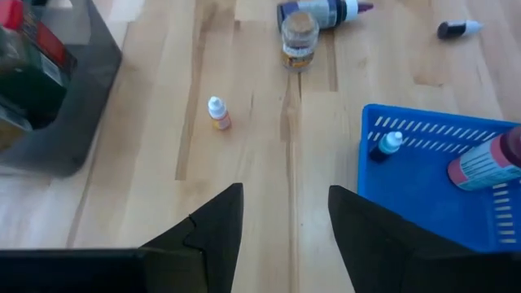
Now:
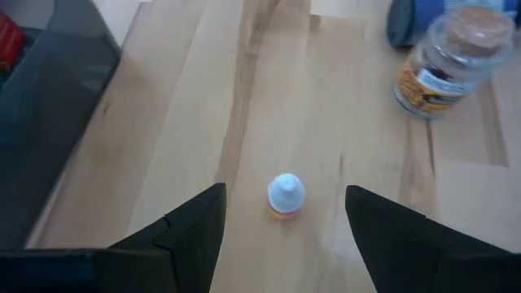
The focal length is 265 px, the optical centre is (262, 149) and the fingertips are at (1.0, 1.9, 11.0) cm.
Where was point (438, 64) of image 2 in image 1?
[288, 41]
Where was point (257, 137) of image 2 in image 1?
[206, 92]
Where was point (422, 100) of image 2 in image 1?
[289, 61]
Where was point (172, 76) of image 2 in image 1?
[154, 65]
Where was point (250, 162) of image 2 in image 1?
[203, 105]
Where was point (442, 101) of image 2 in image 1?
[298, 60]
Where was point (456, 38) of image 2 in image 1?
[289, 28]
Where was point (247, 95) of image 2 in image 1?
[199, 71]
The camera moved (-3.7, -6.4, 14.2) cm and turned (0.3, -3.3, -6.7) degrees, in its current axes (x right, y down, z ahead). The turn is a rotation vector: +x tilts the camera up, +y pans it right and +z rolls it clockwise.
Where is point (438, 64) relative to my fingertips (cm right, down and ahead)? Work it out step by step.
In image 1: (288, 41)
Lens distortion: small
Without the rotation = (288, 41) rotated by (-0.3, 3.3, 6.7) degrees = (316, 46)
Parallax in x = 316 − 438 = -122 px
Pixels from centre = 316 − 262 = 54 px
Depth = (focal length × move right − pixels from centre × move ahead) ÷ parallax = (265 × (-3.7) − 54 × 14.2) ÷ (-122) = (-980.5 − 766.8) ÷ (-122) = -1747.3 ÷ (-122) = 14.3 cm
Right of the camera = (x − centre x) × depth ÷ focal length = (438 − 262) × 14.3 ÷ 265 = 9.5 cm
Down from the camera = (y − centre y) × depth ÷ focal length = (64 − 149) × 14.3 ÷ 265 = -4.6 cm
From the fingertips = (right, down, depth) − fingertips = (9.5, -4.6, 14.3) − (1.0, 1.9, 11.0) = (8.5, -6.5, 3.3) cm
Between the fingers? no
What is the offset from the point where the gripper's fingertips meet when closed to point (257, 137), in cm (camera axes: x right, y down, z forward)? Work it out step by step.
In image 1: (206, 92)
Lens distortion: small
Without the rotation = (206, 92) rotated by (-0.3, 3.3, 6.7) degrees = (229, 89)
Parallax in y = 89 − 137 = -48 px
Pixels from centre = 89 − 149 = -60 px
Depth = (focal length × move down − pixels from centre × move ahead) ÷ parallax = (265 × (-6.4) − (-60) × 14.2) ÷ (-48) = (-1696 − (-852)) ÷ (-48) = -844 ÷ (-48) = 17.6 cm
Right of the camera = (x − centre x) × depth ÷ focal length = (257 − 262) × 17.6 ÷ 265 = -0.3 cm
Down from the camera = (y − centre y) × depth ÷ focal length = (137 − 149) × 17.6 ÷ 265 = -0.8 cm
From the fingertips = (right, down, depth) − fingertips = (-0.3, -0.8, 17.6) − (1.0, 1.9, 11.0) = (-1.3, -2.7, 6.6) cm
Between the fingers? no
